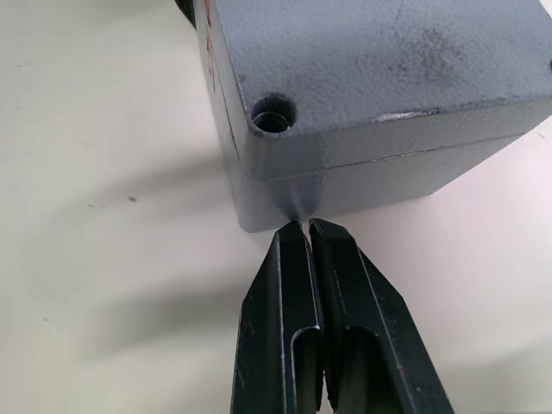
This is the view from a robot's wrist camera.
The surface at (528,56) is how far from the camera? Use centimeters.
Approximately 6.5 centimeters.
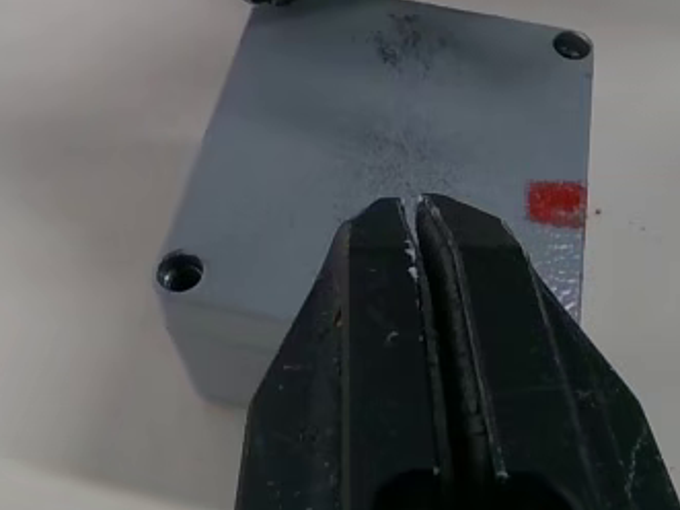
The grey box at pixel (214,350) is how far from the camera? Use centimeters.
Approximately 15.0 centimeters.
